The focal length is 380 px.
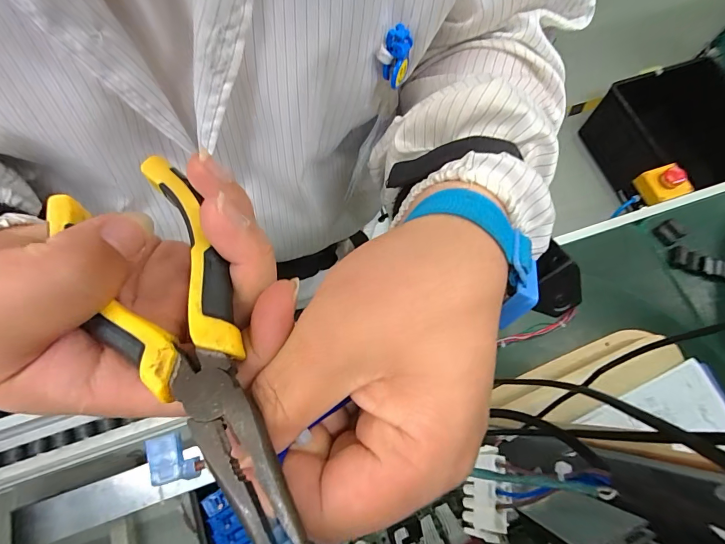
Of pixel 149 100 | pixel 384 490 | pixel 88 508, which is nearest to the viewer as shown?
pixel 384 490

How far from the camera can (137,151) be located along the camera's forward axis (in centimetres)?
22.8

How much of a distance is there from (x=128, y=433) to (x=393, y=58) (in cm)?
67.1

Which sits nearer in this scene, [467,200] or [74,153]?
[467,200]

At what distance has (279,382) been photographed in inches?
4.71

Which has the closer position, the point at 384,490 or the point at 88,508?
the point at 384,490

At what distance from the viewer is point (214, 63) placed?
0.18 meters

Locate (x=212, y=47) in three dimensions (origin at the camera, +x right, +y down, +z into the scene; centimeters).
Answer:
(-7.1, -10.7, 17.9)

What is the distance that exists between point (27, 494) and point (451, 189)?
97.1 centimetres

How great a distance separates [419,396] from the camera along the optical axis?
114 mm

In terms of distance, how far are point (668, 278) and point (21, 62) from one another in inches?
34.03

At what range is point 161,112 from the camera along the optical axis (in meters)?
0.21

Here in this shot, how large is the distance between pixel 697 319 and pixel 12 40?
88.1 cm

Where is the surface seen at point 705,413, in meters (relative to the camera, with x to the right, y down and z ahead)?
(0.479, 0.197, 0.525)

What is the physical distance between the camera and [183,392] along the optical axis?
119 millimetres

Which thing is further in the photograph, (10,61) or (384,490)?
(10,61)

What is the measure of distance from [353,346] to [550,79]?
0.21 m

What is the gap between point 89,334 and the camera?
13.1 centimetres

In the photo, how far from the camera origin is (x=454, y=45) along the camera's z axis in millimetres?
240

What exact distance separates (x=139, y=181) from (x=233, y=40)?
11.3 cm

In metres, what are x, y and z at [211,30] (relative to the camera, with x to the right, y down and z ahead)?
(-0.069, -0.111, 0.174)

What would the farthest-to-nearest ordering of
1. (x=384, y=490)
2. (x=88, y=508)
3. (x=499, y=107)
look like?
(x=88, y=508), (x=499, y=107), (x=384, y=490)

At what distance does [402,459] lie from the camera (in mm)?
112
